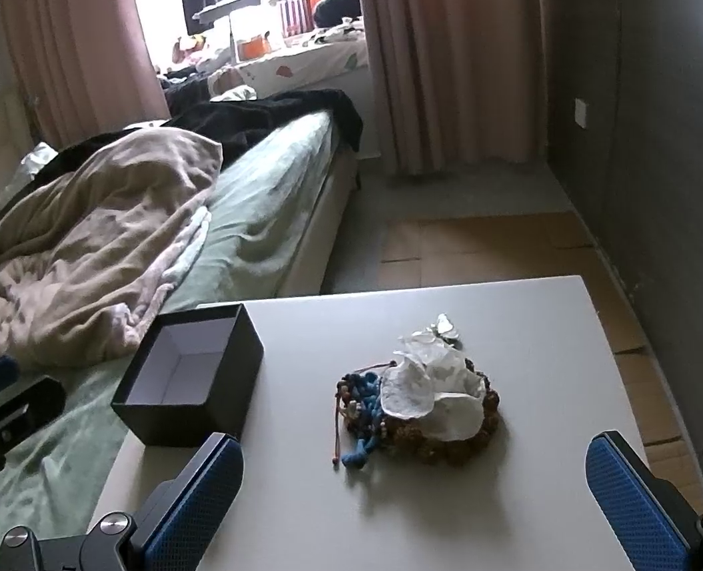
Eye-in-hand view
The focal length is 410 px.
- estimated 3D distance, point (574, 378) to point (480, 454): 10.0 cm.
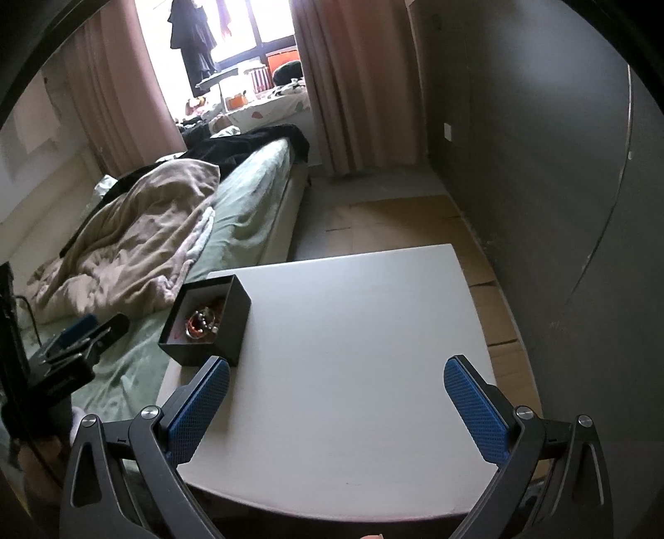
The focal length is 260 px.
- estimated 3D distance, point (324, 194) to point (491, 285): 109.8 cm.
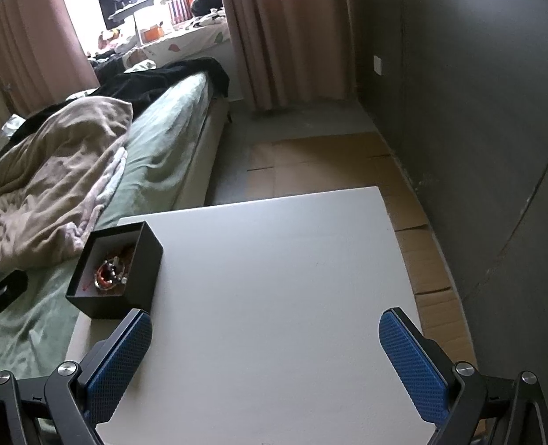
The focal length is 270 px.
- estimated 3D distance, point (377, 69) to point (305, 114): 54.9 cm.
